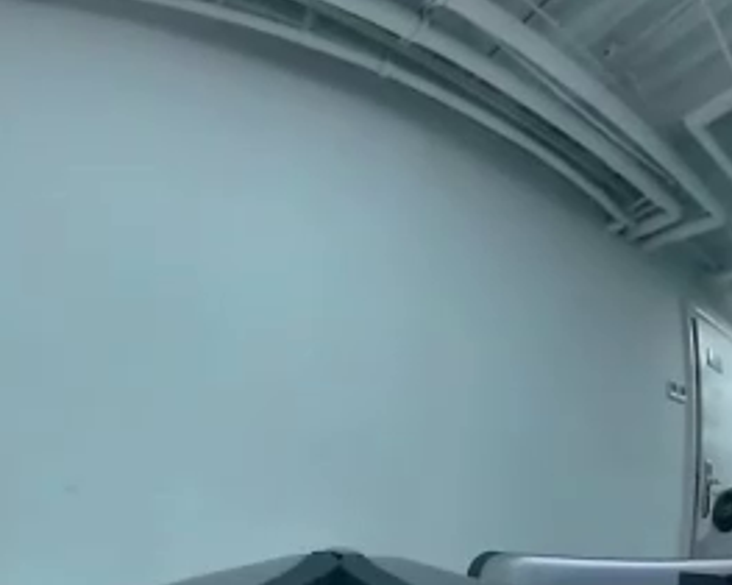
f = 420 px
is the point at (538, 321) further away than 2 m from cam
[A] Yes
[B] No
B
Using depth, how far is the point at (538, 321) from the point at (686, 346)?
[A] 0.46 m
[B] 1.32 m
[C] 0.78 m
B
Not the pixel distance, the real one: how far is the point at (460, 330) from the point at (12, 98)?
[A] 0.75 m
[B] 1.53 m
B
Find the depth of the point at (460, 330).
[A] 1.36 m
[B] 2.63 m
A
Taking 0.52 m as the threshold, is the point at (407, 352) beyond it from the camera?
[A] Yes
[B] No
A
Measured from the camera, is the point at (686, 346) farther than the point at (12, 98)?
[A] No
[B] Yes
B
Where along the depth axis is the point at (366, 341), counting from the camera?
[A] 1.19 m
[B] 2.26 m
A
Roughly how far is the point at (407, 352) from the point at (366, 341) in the actual scene?
[A] 0.03 m
[B] 0.14 m
[C] 0.07 m
B
